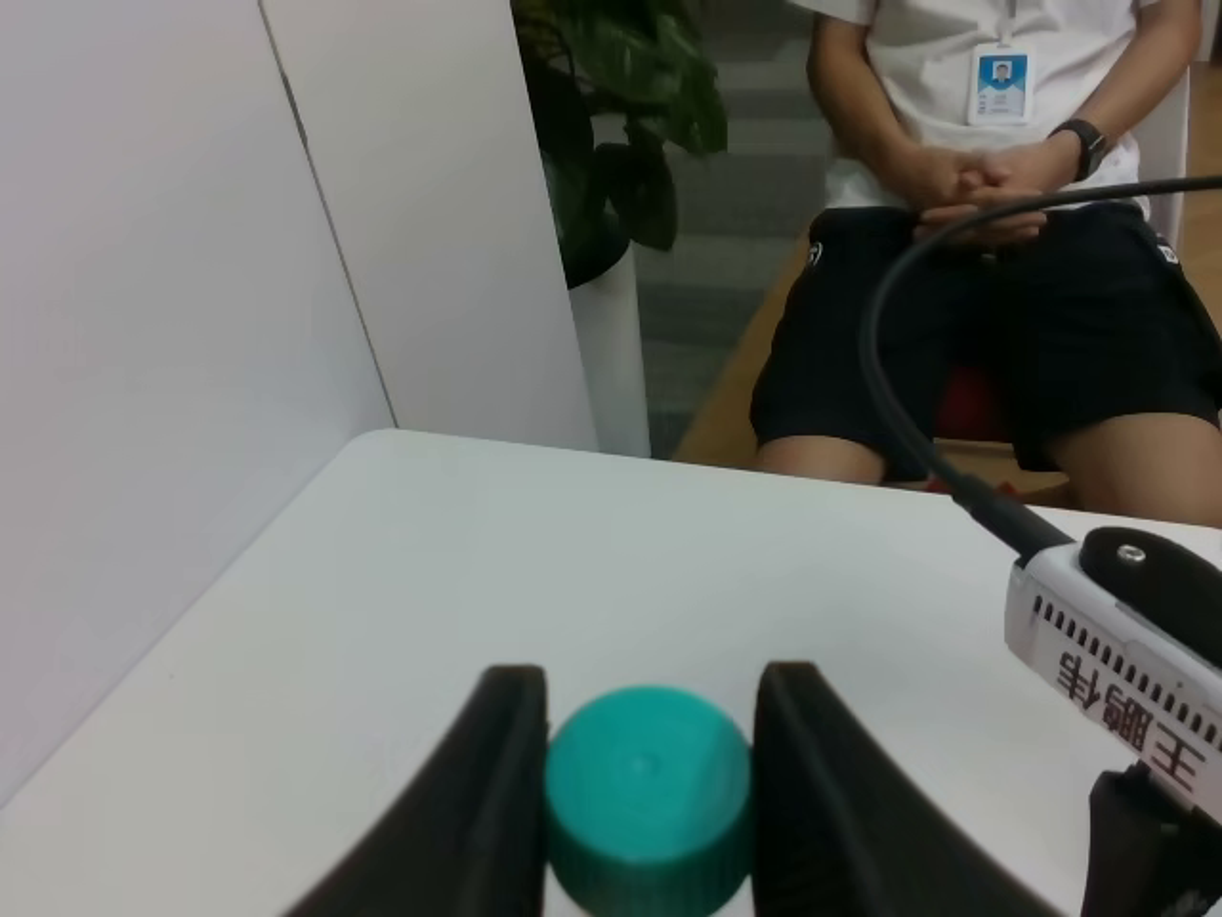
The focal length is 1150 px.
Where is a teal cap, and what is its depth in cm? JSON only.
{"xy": [646, 765], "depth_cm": 11.3}
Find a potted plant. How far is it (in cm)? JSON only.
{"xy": [621, 58], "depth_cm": 128.4}
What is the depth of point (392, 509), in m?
0.75
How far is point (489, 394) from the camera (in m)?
1.04
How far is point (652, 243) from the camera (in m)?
1.53
